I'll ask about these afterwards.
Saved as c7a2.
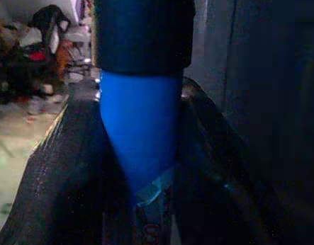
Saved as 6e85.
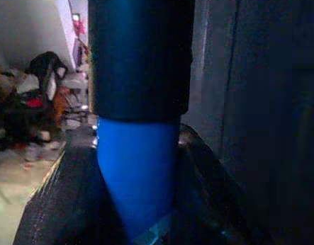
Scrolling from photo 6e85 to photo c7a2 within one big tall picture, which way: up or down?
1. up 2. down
2
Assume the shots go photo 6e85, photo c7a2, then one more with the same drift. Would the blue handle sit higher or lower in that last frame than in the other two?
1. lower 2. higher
2
